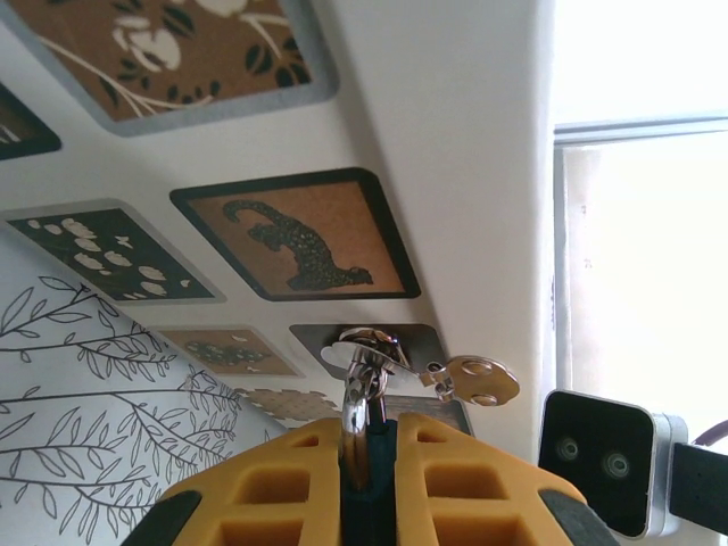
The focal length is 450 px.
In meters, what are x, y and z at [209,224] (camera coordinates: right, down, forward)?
(-0.022, -0.007, 0.066)

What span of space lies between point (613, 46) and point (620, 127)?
0.156 metres

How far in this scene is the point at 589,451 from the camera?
159 mm

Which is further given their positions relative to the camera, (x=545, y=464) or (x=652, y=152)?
(x=652, y=152)

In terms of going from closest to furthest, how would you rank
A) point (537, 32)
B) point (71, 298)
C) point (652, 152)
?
point (537, 32), point (71, 298), point (652, 152)

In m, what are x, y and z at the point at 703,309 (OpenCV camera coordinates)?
(0.541, 0.058, 0.696)

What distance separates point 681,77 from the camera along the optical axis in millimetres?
644

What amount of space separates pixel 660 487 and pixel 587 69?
0.660 m

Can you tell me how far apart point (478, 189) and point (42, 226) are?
72mm

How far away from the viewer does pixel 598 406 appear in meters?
0.159

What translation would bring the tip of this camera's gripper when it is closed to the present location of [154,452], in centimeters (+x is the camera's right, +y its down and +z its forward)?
(-5.4, 1.0, 1.9)

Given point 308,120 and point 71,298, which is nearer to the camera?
point 308,120

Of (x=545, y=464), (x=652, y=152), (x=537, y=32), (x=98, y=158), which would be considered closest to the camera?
(x=537, y=32)

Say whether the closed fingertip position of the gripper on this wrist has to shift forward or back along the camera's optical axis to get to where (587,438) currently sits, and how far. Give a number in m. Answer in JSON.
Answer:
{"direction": "forward", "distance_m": 0.066}

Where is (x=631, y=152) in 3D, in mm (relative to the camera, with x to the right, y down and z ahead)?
(475, -210, 773)

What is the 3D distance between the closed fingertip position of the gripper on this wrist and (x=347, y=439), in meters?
0.017

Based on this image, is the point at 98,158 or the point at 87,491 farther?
the point at 87,491

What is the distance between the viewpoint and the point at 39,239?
8.0 centimetres

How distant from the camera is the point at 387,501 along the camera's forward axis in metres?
0.072

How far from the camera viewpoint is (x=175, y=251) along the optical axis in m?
0.075

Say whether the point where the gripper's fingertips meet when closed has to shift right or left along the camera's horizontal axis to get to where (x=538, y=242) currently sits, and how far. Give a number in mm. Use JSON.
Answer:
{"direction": "right", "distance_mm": 21}

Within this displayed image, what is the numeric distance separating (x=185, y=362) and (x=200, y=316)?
0.036m

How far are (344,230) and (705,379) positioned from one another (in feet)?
2.730

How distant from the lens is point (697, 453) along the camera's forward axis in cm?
14.0

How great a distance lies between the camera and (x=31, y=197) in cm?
6.9

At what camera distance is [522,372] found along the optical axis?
0.085 m

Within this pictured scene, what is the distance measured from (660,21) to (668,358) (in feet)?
1.589
